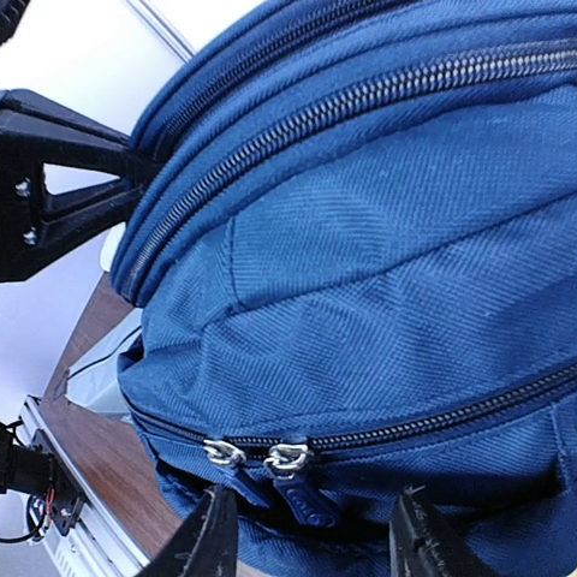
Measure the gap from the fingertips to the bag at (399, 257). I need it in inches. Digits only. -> 2.5
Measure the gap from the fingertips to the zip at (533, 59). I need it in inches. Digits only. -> 4.6
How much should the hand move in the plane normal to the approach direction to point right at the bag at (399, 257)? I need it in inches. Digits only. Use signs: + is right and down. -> [0.7, -2.4]
